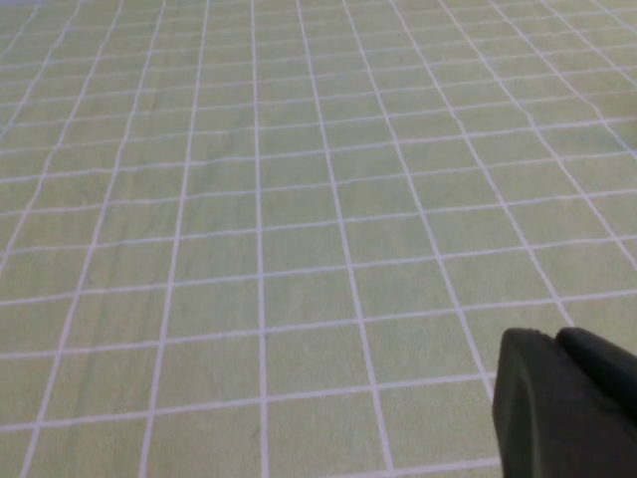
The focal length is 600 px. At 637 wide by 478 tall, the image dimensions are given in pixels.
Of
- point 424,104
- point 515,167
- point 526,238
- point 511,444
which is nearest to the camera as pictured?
point 511,444

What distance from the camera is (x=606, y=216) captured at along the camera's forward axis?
325 mm

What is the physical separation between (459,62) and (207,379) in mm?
347

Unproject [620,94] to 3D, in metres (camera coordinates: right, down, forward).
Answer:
(0.215, -0.108, 0.426)

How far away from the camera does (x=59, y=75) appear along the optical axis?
20.25 inches

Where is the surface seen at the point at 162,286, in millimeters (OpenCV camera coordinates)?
(-78, 20, 307)

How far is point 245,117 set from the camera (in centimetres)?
44.1

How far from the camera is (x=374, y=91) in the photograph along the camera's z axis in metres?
0.457

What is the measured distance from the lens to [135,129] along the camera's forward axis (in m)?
0.435

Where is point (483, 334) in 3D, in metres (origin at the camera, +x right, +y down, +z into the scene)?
(0.075, 0.039, 0.268)

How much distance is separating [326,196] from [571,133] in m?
0.168

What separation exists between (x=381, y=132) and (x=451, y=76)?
0.328 feet

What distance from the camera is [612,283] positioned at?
0.287 m

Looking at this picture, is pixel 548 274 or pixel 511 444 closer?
pixel 511 444

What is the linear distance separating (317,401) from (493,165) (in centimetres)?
19.9

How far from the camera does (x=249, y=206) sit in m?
0.354

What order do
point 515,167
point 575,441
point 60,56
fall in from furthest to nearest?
point 60,56, point 515,167, point 575,441

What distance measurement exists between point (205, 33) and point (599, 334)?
450 mm

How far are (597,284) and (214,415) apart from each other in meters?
0.186

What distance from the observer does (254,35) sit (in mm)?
558

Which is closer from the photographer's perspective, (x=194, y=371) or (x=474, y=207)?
(x=194, y=371)

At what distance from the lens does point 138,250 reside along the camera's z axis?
12.99 inches
